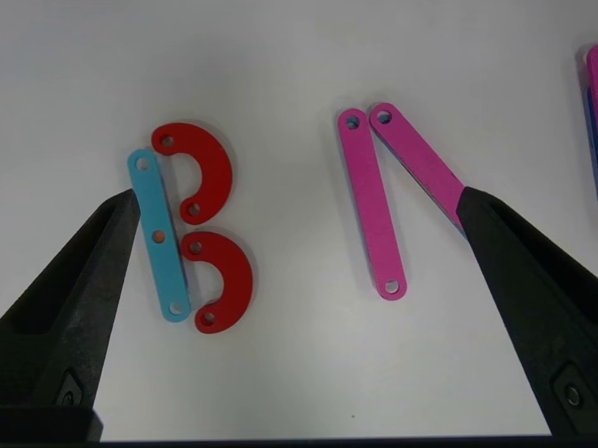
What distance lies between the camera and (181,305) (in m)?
0.279

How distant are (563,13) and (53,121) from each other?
365 millimetres

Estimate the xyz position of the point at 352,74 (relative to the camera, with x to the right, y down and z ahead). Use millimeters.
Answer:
(37, -104, 287)

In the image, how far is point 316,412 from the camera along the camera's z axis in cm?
29.6

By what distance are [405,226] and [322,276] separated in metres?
0.068

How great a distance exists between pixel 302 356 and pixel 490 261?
20.9 cm

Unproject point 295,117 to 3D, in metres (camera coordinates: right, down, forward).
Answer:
(-0.003, -0.075, 0.288)

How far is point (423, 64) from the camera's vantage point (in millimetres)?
289

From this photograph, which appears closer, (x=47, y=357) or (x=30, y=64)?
(x=47, y=357)

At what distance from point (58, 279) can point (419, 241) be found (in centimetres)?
25.0

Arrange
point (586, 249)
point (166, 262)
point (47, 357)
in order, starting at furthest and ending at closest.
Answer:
point (586, 249) → point (166, 262) → point (47, 357)

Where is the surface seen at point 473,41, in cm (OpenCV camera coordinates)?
(12.0, -12.6, 28.9)

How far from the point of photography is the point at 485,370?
299 mm

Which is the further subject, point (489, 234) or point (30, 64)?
point (30, 64)

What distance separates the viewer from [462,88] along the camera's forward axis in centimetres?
29.0

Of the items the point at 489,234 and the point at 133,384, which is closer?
the point at 489,234

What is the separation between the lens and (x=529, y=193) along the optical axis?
294 millimetres

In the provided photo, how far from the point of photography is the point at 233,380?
294mm

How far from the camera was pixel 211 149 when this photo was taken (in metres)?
0.280

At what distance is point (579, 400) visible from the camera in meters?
0.079

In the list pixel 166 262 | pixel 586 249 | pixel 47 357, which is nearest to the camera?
pixel 47 357

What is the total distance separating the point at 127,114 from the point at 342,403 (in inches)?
10.14

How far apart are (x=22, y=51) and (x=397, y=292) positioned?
31.7 cm
